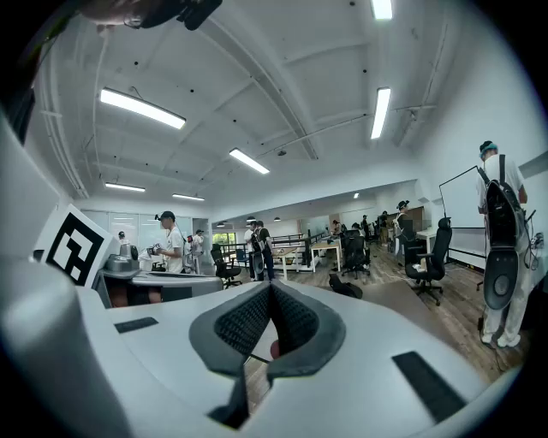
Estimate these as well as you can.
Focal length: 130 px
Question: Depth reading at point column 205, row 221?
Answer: 5.53 meters

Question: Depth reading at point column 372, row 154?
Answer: 2.81 meters

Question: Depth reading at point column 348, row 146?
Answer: 3.10 meters

